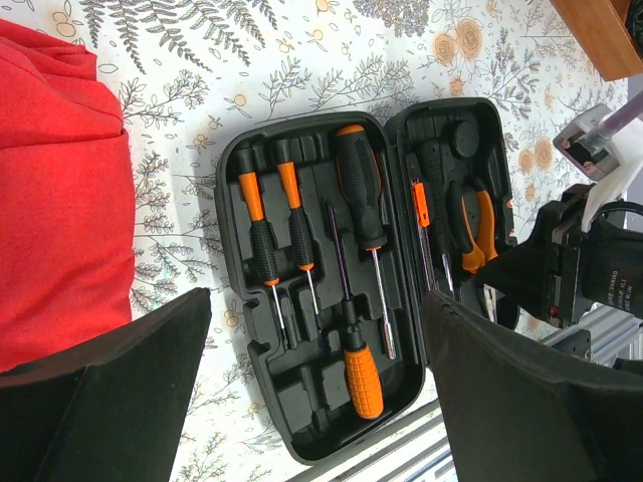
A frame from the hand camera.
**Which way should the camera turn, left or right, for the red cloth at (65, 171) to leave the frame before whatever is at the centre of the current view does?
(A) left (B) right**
(B) right

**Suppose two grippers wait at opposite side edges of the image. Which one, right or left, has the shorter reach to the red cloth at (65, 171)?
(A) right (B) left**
(B) left

